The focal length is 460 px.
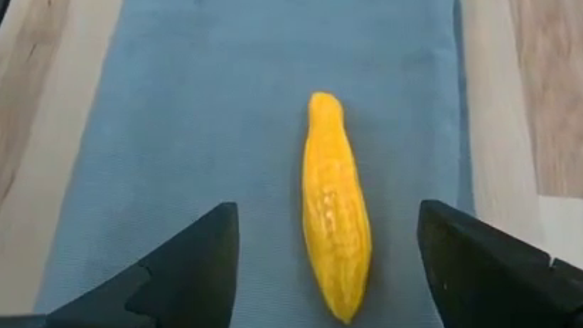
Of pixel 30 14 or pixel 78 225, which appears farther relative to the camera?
pixel 30 14

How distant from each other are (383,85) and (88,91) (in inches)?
3.80

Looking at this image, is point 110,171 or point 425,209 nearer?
point 425,209

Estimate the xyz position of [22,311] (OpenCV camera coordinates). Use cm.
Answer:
(-7.3, 4.0, 12.6)

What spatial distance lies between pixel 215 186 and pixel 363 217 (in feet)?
0.139

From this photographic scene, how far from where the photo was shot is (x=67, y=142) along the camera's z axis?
14.4cm

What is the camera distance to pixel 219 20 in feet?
0.503

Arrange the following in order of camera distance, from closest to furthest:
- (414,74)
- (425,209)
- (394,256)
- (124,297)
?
(124,297) → (425,209) → (394,256) → (414,74)

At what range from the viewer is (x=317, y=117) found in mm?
137

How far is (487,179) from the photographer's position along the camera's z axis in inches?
5.70

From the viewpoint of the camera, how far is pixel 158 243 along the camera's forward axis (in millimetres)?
126

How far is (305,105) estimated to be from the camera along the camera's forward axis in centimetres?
14.4

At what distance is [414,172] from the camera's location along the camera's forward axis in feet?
0.447

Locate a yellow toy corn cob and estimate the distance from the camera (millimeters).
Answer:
(337, 226), 122 millimeters

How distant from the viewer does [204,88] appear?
0.472ft

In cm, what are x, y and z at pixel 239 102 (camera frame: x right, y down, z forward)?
(-1.6, -1.9, 14.3)

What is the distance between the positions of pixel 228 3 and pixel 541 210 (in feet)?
0.397

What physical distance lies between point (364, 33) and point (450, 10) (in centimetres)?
3.1
